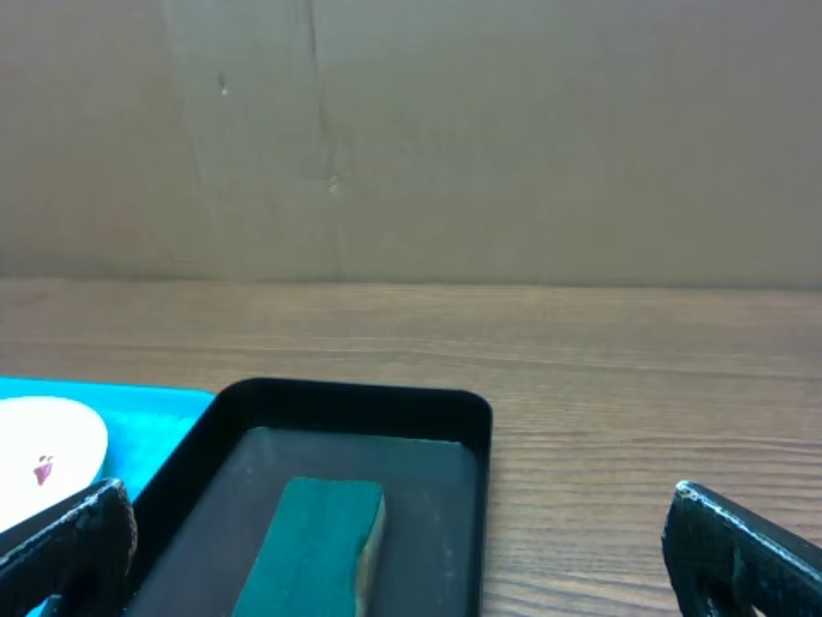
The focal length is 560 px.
For reaching the black tray at <403, 437>, does the green sponge at <310, 576> go up or down in the picture? up
is the green sponge at <310, 576> right of my fingertips? Yes or no? no
If a person carried the green sponge at <310, 576> to the black tray at <403, 437>, would they be moving it farther from the camera or closer to the camera? farther
